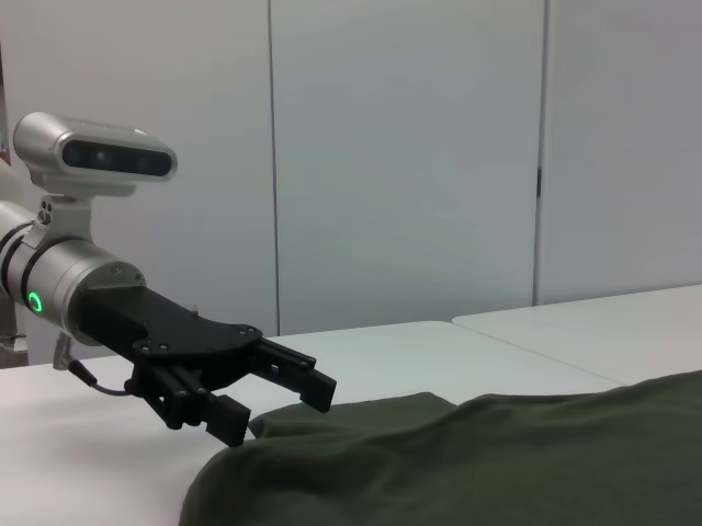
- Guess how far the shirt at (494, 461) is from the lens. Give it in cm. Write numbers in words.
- Forty-five centimetres
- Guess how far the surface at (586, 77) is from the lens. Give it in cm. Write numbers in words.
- One hundred two centimetres
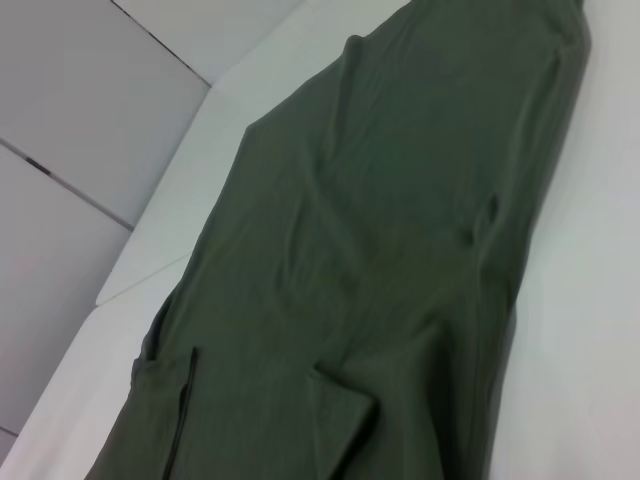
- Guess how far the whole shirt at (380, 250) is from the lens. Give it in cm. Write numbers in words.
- Forty-four centimetres
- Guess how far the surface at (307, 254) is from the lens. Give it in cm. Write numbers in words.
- Fifty-two centimetres
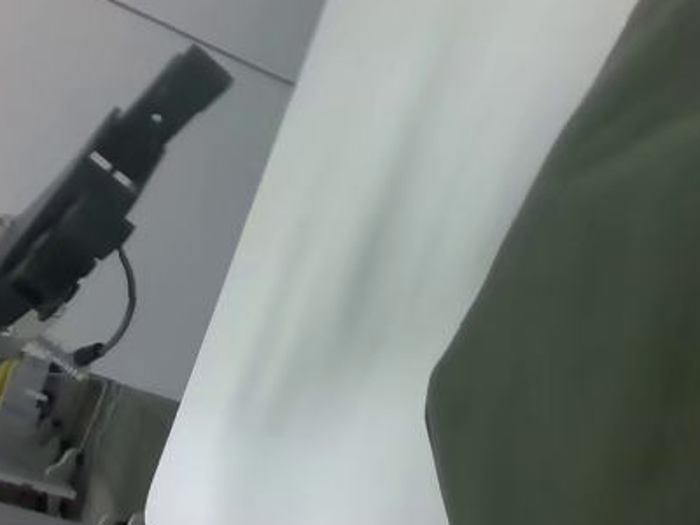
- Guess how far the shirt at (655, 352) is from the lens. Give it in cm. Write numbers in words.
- Thirty-three centimetres
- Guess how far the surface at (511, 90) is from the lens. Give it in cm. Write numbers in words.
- Fifty-four centimetres
